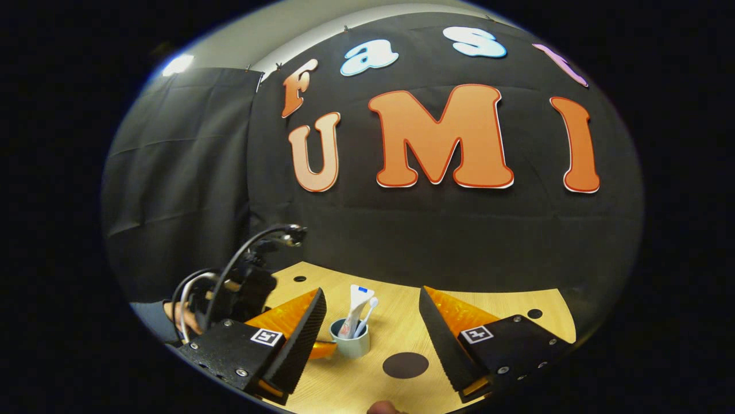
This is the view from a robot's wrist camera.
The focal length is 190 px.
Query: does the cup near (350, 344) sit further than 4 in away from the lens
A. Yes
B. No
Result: A
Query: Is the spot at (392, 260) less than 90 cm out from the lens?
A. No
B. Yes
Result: B
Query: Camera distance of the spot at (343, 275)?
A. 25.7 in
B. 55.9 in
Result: A
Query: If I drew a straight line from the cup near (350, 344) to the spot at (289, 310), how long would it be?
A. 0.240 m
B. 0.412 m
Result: A
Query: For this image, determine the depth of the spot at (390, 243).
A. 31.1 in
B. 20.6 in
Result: B
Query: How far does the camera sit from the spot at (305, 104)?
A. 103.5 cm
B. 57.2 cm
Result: B
